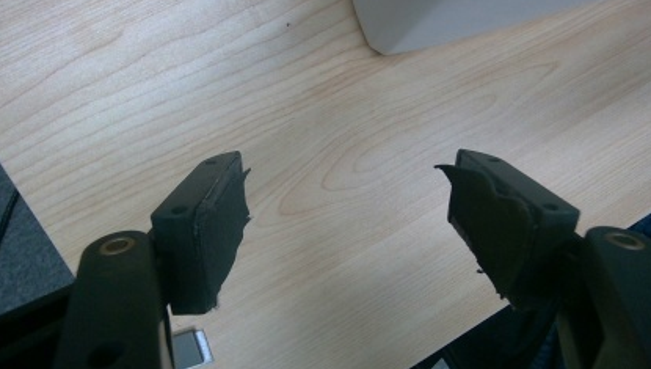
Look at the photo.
What depth does the camera see the box at <457, 19> at? Answer in a sentence. Answer: It's about 0.162m away.
The surface at <152, 69> closer than 0.1m to the lens? (Y/N) Answer: N
Compute the depth of the surface at <198, 105> in camera coordinates. Answer in a sentence. Answer: The depth is 0.195m.
